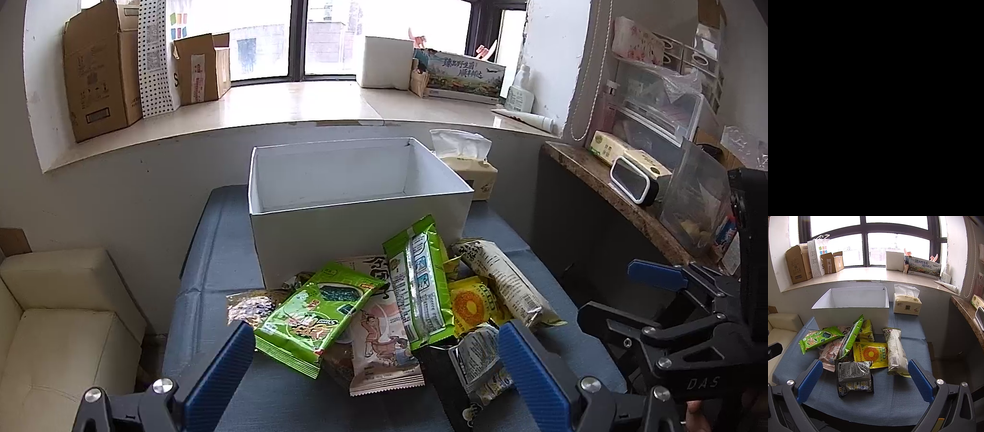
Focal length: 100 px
What's the depth to the green seaweed bag @ (820, 339) (cm)? -> 29.1cm
Tell me the distance between the camera and the empty white box @ (852, 314). [cm] -> 34.3cm
What's the spatial distance between the empty white box @ (852, 314) and the grey crumpled bag @ (854, 376) (cm)? -> 20.4cm
Estimate the real-world distance between the yellow packet @ (870, 355) and the long white packet @ (893, 349). [cm] -> 7.1cm
Does the camera see the grey crumpled bag @ (854, 376) from a shorter distance than the long white packet @ (893, 349)? Reply YES or NO. -> YES
